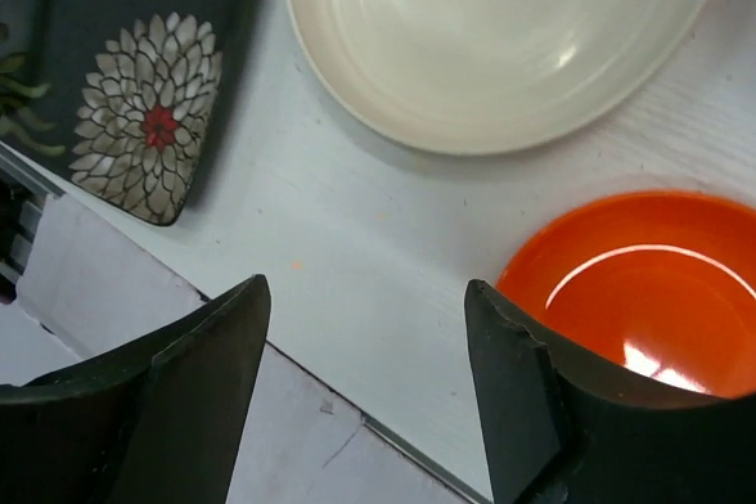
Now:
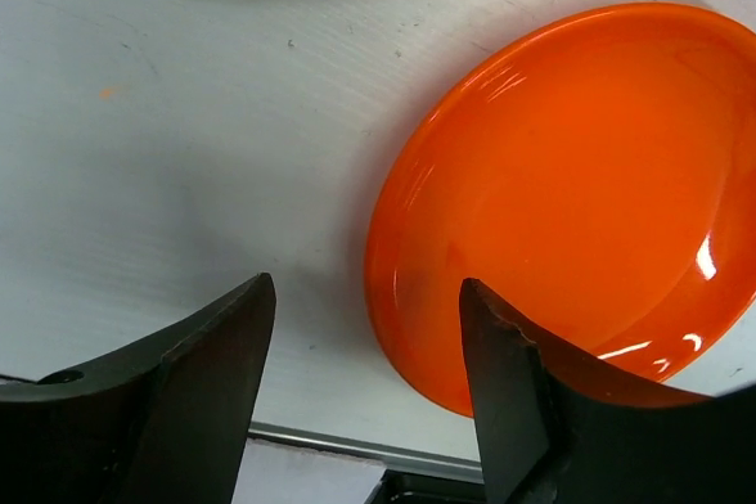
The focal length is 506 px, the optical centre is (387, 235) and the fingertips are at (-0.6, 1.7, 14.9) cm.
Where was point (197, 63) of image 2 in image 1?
[419, 208]
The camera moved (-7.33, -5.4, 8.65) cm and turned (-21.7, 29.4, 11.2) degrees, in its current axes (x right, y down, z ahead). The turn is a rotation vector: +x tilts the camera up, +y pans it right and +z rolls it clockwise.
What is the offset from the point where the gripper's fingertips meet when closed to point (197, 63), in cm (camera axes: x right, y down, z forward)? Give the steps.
Same point in image 1: (419, 208)
Lens distortion: small
With the camera's turn undone = (419, 208) rotated by (21.7, -29.4, -11.2) degrees = (98, 5)
Disparity in x = 98 - 197 = -99 px
Pixels from centre = 98 - 387 = -289 px
Depth = (focal length * move right - pixels from centre * move ahead) / disparity = (506 * (-7.33) - (-289) * 8.65) / (-99) = (-3708.98 - (-2499.85)) / (-99) = -1209.13 / (-99) = 12.2 cm
Right of the camera = (x - centre x) * depth / focal length = (197 - 387) * 12.2 / 506 = -4.6 cm
Down from the camera = (y - centre y) * depth / focal length = (63 - 235) * 12.2 / 506 = -4.1 cm
From the fingertips = (right, down, depth) - fingertips = (-4.6, -4.1, 12.2) - (-0.6, 1.7, 14.9) = (-4.0, -5.8, -2.7) cm
If I closed now, would that point be between the fingertips? no
